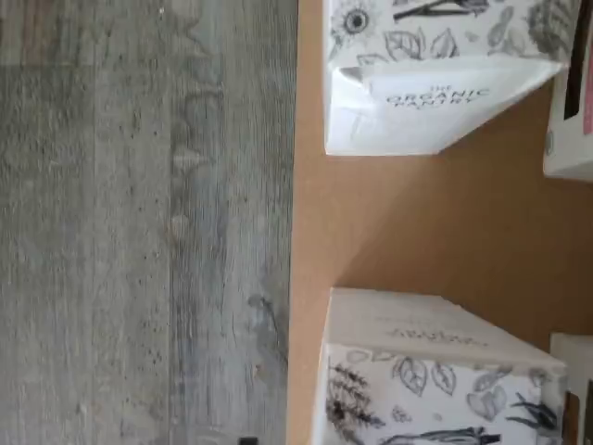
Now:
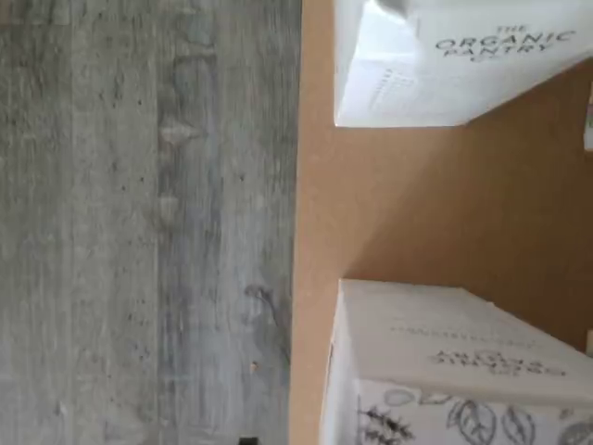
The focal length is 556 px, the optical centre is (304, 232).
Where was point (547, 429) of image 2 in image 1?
[463, 377]
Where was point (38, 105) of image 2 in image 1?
[65, 136]
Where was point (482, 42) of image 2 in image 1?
[421, 97]
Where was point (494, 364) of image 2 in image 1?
[434, 337]
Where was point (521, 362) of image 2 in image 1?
[456, 337]
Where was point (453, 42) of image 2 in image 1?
[399, 97]
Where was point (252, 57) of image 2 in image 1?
[255, 94]
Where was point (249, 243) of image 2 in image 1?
[252, 258]
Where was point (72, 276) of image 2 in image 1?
[93, 288]
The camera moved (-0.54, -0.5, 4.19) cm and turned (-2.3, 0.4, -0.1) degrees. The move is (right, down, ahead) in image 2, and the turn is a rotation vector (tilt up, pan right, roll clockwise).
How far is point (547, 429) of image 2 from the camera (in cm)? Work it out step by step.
In image 1: (463, 377)
Lens distortion: small
Corrected for the turn = (463, 377) rotated by (2.3, -0.4, 0.1) degrees = (457, 353)
Disparity in x = 457 - 547 = -90 px
Pixels from centre = 457 - 304 = 153 px
Depth = (focal length * move right - pixels from centre * move ahead) / disparity = (556 * (-0.54) - 153 * 4.19) / (-90) = (-300.24 - 641.07) / (-90) = -941.31 / (-90) = 10.5 cm
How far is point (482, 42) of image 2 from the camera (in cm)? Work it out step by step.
In image 1: (421, 97)
Lens distortion: small
Corrected for the turn = (421, 97) rotated by (2.3, -0.4, 0.1) degrees = (418, 74)
Disparity in x = 418 - 482 = -64 px
Pixels from centre = 418 - 304 = 114 px
Depth = (focal length * move right - pixels from centre * move ahead) / disparity = (556 * (-0.54) - 114 * 4.19) / (-64) = (-300.24 - 477.66) / (-64) = -777.9 / (-64) = 12.2 cm
